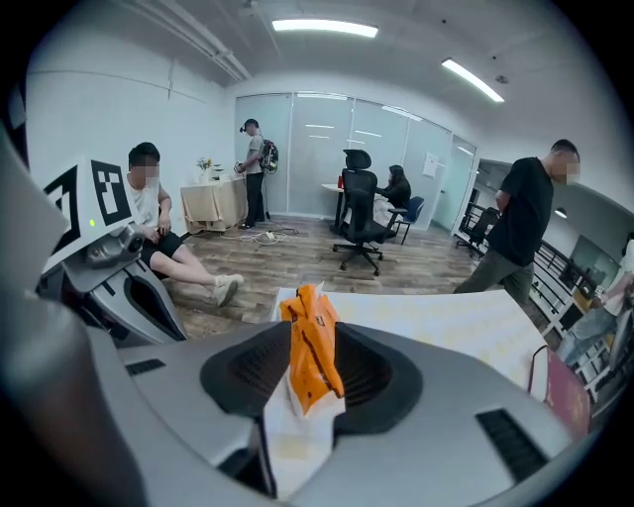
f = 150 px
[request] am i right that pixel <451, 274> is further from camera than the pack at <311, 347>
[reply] yep
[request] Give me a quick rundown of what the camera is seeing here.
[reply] It's a wide fisheye view of an office or lab room with a wood-look floor, glass partitions and several people standing or sitting around. In the foreground, grey gripper hardware with dark pads is at a white table, with an orange crumpled packet between the pads. A board with black and white marker patterns is on the left.
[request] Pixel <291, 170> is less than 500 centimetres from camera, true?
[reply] yep
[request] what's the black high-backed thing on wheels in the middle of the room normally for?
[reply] It's an office chair, used for sitting at a desk.
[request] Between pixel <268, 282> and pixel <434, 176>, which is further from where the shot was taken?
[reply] pixel <434, 176>
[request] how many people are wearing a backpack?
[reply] Just one.
